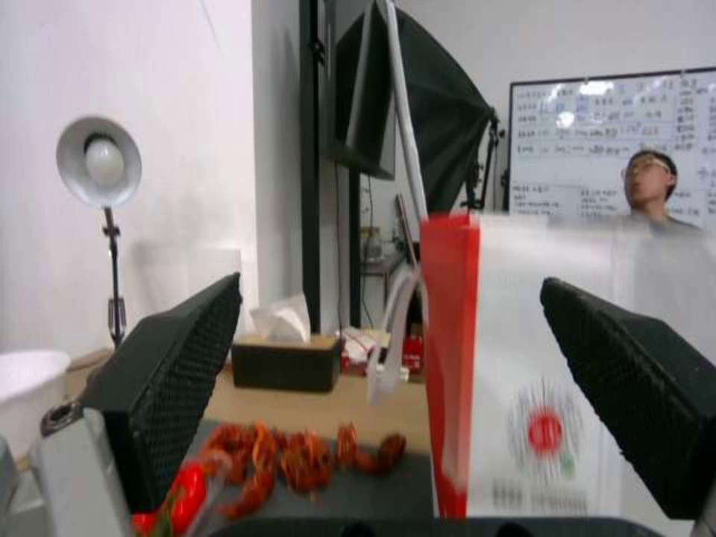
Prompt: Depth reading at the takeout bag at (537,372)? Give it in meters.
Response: 0.24 m

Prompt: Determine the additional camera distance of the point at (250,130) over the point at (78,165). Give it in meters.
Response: 0.24 m

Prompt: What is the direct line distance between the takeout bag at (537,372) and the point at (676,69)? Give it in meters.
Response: 2.48 m

